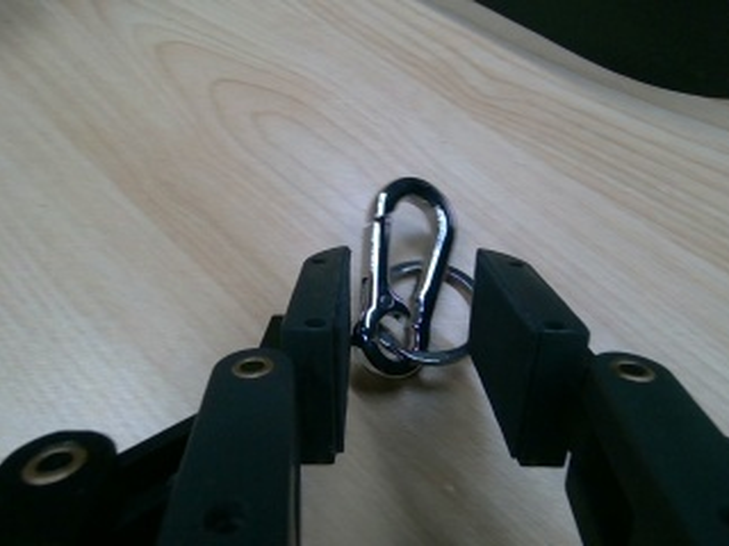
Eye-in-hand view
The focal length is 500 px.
In camera coordinates, the black tray at [686, 39] has a depth of 0.14m.
From the camera's viewpoint, the farther of the metal carabiner at [406, 258] and point [171, 176] is point [171, 176].
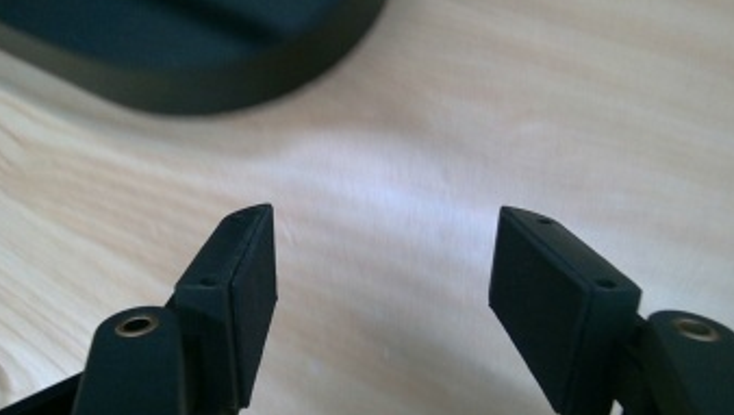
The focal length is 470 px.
In camera coordinates, point [383, 166] has a depth of 0.16m.
From the camera's viewpoint, the farther of point [370, 329] and point [44, 164] is point [44, 164].
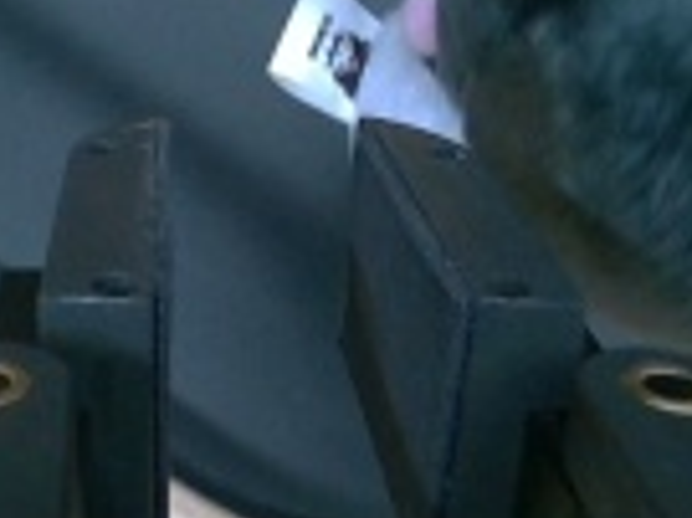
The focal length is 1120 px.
In camera coordinates, point [64, 428] has a depth of 0.07m.
From the camera's viewpoint, the farther of point [289, 274] and point [576, 417] is point [289, 274].
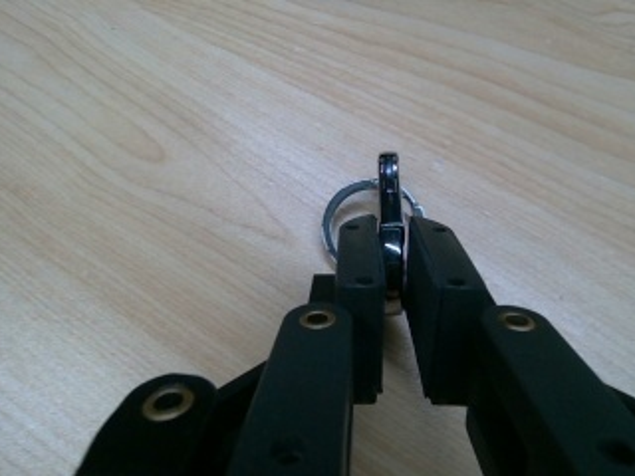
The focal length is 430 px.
In camera coordinates, point [407, 433] has a depth of 0.10m.
From the camera's viewpoint, the farther of point [538, 22] and point [165, 260] is point [538, 22].
